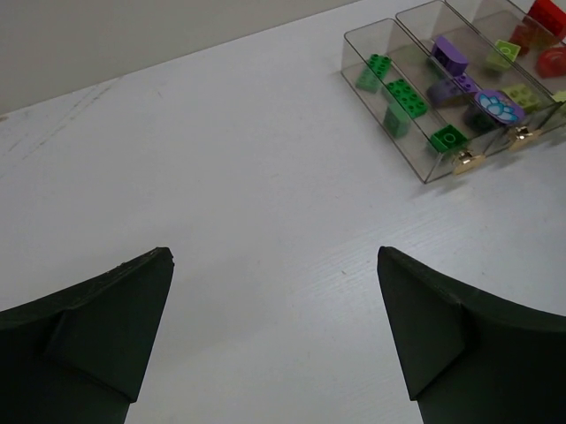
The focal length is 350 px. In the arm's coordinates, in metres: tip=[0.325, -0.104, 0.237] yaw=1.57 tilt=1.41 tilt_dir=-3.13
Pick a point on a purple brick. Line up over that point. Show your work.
Purple brick: at (445, 52)
Going straight down, the gripper lands at: (294, 343)
Gap right in the image ≈ 0.210 m
Gap up in the image ≈ 0.355 m
Image right, in the arm's axes = (cos(yaw), sin(yaw)) = (cos(1.57), sin(1.57)) = (0.001, 1.000)
Image up, in the arm's axes = (-sin(yaw), cos(yaw)) = (-1.000, 0.001)
Move = gap right · image right + gap up · image up = 0.210 · (0.001, 1.000) + 0.355 · (-1.000, 0.001) = (-0.355, 0.210) m
New position = tip + move = (0.325, -0.104) + (-0.355, 0.210) = (-0.030, 0.106) m
Distance to move = √((-0.355)² + 0.210²) = 0.412 m
Lined up to begin with (within 0.02 m)? 0.412 ≥ 0.02, so no
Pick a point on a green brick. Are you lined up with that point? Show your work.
Green brick: at (411, 102)
Going straight down, the gripper lands at: (294, 343)
Gap right in the image ≈ 0.158 m
Gap up in the image ≈ 0.287 m
Image right, in the arm's axes = (cos(yaw), sin(yaw)) = (cos(1.57), sin(1.57)) = (0.001, 1.000)
Image up, in the arm's axes = (-sin(yaw), cos(yaw)) = (-1.000, 0.001)
Move = gap right · image right + gap up · image up = 0.158 · (0.001, 1.000) + 0.287 · (-1.000, 0.001) = (-0.287, 0.158) m
New position = tip + move = (0.325, -0.104) + (-0.287, 0.158) = (0.038, 0.054) m
Distance to move = √((-0.287)² + 0.158²) = 0.328 m
Lined up (within 0.02 m)? 0.328 ≥ 0.02, so no
